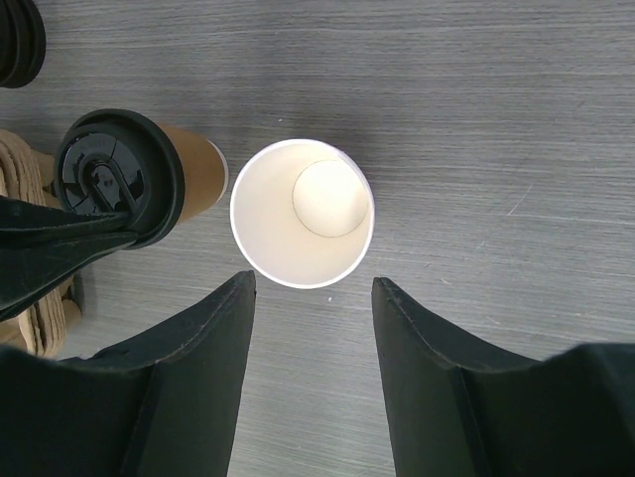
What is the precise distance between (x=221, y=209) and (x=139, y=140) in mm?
117

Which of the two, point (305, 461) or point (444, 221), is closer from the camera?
point (444, 221)

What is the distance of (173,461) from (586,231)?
302mm

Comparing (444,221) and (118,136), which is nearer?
(118,136)

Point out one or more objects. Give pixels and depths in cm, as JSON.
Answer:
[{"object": "lidless cup", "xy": [303, 214], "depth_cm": 31.7}]

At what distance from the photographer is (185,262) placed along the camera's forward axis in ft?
1.18

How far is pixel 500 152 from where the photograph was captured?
0.913 ft

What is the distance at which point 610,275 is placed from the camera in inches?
10.94

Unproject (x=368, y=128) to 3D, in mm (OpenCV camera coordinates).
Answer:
(38, -83, 296)

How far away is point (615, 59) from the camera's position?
0.25m

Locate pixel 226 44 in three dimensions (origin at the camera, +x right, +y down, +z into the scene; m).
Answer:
(-0.074, -0.154, 0.308)

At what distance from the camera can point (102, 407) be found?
51mm

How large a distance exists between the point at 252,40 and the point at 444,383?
0.31 metres

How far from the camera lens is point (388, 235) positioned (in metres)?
0.31

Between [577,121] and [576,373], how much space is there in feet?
0.94

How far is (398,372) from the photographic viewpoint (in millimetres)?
100

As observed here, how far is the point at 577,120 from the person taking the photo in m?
0.26

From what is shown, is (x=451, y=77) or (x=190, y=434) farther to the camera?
(x=451, y=77)
